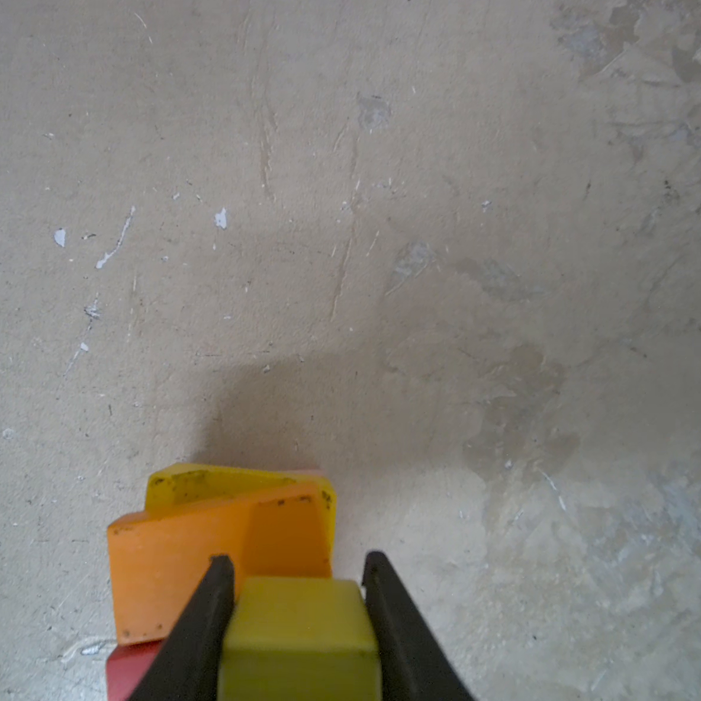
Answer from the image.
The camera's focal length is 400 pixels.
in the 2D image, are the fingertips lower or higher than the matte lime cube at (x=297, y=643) Higher.
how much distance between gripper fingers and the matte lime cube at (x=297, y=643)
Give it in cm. 2.3 cm.
